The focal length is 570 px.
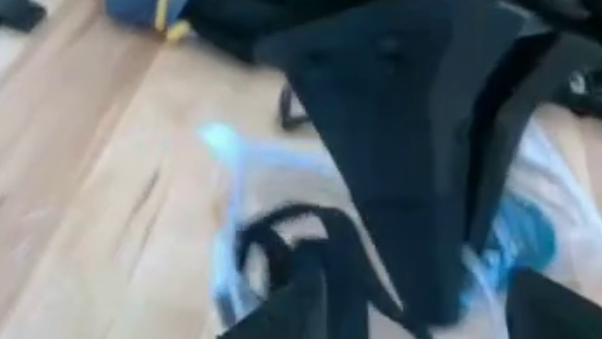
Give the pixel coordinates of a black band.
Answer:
[339,315]

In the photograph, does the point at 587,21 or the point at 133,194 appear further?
the point at 133,194

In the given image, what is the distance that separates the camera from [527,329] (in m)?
0.091

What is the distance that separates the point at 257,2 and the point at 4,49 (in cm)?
16.8

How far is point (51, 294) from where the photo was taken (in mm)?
292

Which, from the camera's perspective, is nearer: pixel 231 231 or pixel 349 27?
pixel 349 27

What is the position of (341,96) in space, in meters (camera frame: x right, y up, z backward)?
(0.010, 0.017, -0.138)

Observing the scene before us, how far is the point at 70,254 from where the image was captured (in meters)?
0.309

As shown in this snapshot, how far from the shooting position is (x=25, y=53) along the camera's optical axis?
0.397m

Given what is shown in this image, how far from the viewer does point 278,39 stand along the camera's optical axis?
0.445 feet

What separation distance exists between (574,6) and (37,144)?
30.3 cm

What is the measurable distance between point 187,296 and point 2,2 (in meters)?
0.247

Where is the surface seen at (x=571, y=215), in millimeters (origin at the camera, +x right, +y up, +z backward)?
(206, -35, -409)

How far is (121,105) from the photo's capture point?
0.385 m

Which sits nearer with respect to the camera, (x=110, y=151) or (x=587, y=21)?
(x=587, y=21)

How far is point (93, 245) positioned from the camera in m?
0.315

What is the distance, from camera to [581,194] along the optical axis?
0.428 m

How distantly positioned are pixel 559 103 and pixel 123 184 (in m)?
0.375
